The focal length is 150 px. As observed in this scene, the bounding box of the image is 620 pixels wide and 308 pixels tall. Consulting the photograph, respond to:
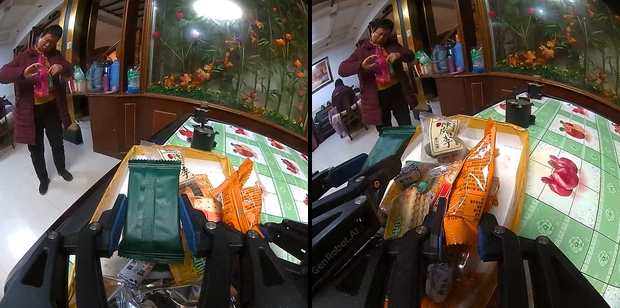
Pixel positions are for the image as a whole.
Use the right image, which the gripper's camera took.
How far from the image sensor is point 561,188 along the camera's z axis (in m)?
0.173

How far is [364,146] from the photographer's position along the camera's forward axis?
1.877 metres

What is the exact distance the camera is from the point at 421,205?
120 millimetres

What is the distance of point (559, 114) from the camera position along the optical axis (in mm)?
370

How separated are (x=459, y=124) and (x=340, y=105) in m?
2.914

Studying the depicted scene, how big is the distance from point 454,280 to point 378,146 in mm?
152

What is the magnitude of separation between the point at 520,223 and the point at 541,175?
0.284ft

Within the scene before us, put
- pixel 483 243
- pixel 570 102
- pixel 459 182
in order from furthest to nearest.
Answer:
pixel 570 102, pixel 459 182, pixel 483 243

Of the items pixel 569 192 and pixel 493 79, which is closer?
pixel 569 192

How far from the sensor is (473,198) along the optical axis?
0.297ft

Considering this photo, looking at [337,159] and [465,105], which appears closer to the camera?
[465,105]

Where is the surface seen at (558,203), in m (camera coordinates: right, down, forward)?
(0.122, 0.062, 0.154)

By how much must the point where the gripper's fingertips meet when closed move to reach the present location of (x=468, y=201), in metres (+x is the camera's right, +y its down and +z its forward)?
(0.008, -0.015, -0.037)

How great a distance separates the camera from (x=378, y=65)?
2.615 ft

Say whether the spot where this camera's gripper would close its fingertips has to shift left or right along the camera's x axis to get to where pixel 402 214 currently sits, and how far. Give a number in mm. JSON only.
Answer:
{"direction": "left", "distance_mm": 49}

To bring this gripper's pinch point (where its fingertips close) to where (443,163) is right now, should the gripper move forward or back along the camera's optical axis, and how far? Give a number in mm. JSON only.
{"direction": "forward", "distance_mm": 60}

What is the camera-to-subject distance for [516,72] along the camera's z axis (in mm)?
1111

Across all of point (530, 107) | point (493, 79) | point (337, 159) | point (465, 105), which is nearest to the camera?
point (530, 107)

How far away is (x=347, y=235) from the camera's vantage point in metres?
0.038

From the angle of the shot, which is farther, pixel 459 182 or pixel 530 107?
pixel 530 107

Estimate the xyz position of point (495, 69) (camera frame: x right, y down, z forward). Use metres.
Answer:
(0.295, -0.825, 1.229)

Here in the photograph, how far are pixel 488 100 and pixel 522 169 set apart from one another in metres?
1.405

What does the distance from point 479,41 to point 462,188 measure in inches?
63.29

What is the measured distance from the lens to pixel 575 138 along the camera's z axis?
26.7 centimetres

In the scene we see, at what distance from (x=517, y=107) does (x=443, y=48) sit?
1571 mm

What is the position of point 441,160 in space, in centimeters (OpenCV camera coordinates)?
(-3.1, 0.8, 18.4)

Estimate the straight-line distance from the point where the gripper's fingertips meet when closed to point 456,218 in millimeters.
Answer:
44
